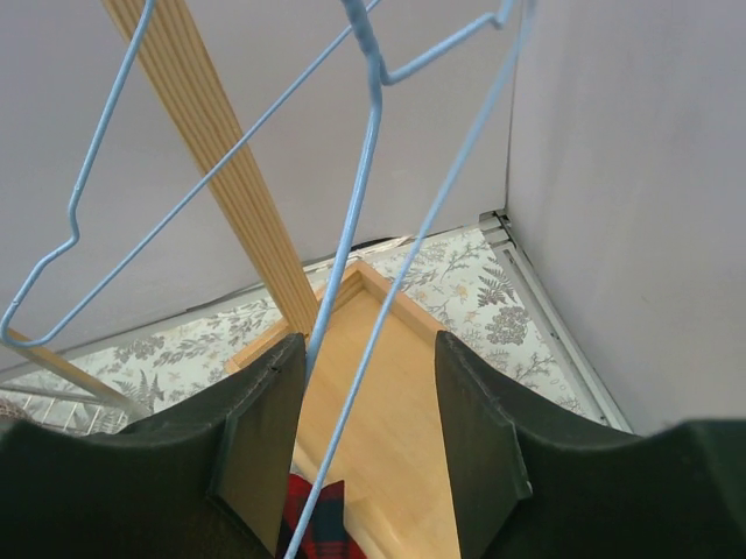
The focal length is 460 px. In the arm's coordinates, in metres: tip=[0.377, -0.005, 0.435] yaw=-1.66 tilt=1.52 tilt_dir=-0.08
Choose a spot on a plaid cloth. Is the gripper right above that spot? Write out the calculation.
Plaid cloth: at (328, 540)
Spot straight below the gripper: (443, 540)
Offset right in the image: about -0.094 m
Offset up in the image: about -0.013 m
Image right, in the arm's axes = (cos(yaw), sin(yaw)) = (cos(-1.66), sin(-1.66)) = (-0.089, -0.996)
Image up, in the arm's axes = (-sin(yaw), cos(yaw)) = (0.996, -0.089)
Move = offset right * image right + offset up * image up = -0.094 * (-0.089, -0.996) + (-0.013) * (0.996, -0.089) = (-0.005, 0.095) m
New position = tip + move = (0.377, -0.005) + (-0.005, 0.095) = (0.372, 0.090) m
Length of the move = sqrt((-0.005)^2 + 0.095^2) = 0.095 m
Lined up (within 0.02 m)? 0.095 >= 0.02, so no
